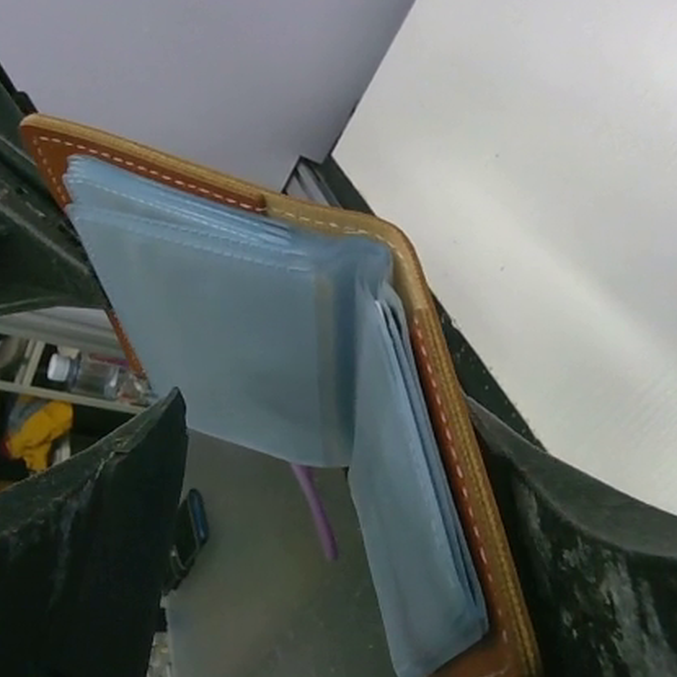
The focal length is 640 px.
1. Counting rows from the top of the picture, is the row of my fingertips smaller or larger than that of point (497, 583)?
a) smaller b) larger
a
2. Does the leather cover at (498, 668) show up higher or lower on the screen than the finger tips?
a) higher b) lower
b
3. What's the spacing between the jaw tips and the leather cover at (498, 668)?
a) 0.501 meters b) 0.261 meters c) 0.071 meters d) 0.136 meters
c
